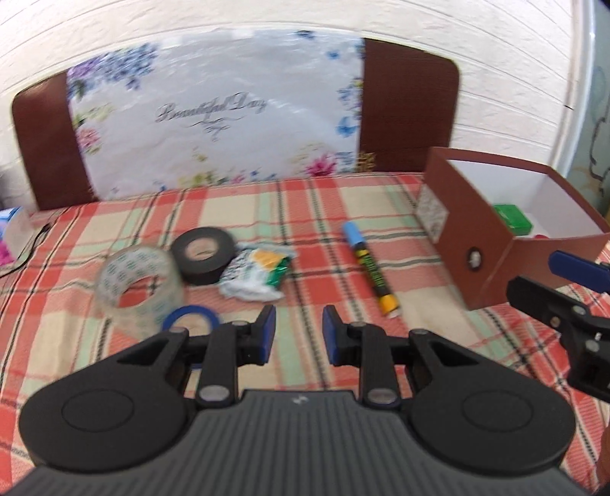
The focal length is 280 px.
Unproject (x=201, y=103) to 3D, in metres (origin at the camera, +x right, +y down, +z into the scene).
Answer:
(-0.144, -0.212, 0.370)

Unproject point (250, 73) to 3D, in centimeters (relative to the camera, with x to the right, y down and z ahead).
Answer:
(-6.9, -25.2, 35.8)

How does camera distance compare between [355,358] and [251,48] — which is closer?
[355,358]

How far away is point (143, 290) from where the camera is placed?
270 mm

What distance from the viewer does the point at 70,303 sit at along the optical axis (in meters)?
0.235

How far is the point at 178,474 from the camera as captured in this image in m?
0.035

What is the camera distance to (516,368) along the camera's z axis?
198 millimetres

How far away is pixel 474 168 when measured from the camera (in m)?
0.341

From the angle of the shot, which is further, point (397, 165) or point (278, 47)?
point (397, 165)

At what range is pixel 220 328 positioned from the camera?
95 millimetres

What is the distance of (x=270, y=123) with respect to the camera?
1.352 ft

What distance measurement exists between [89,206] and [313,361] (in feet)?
1.457

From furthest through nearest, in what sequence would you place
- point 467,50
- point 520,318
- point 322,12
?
point 467,50 > point 322,12 > point 520,318

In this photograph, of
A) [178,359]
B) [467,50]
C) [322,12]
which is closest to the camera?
[178,359]

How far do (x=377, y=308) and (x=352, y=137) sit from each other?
30.9 centimetres

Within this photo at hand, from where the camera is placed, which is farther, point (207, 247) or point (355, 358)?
point (207, 247)

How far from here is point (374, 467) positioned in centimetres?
3.9

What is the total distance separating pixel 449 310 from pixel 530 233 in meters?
0.276

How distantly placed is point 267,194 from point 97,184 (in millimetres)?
312

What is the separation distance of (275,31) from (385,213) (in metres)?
0.315

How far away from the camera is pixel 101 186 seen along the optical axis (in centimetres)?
41.0

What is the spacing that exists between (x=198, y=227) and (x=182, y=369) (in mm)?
264

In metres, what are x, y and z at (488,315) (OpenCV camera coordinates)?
(0.207, 0.076, 0.252)
